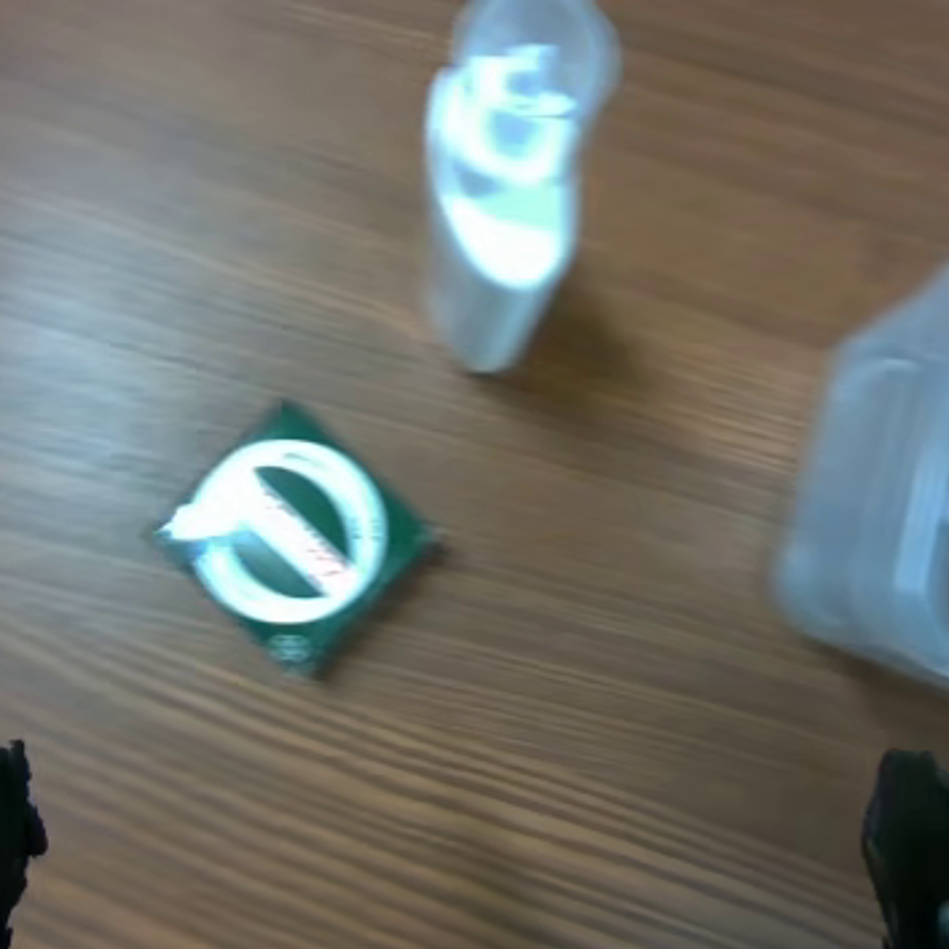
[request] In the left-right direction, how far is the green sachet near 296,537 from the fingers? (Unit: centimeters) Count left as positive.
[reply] 4.8
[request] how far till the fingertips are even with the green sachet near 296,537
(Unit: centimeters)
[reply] 15.9
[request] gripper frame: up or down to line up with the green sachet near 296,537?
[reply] down
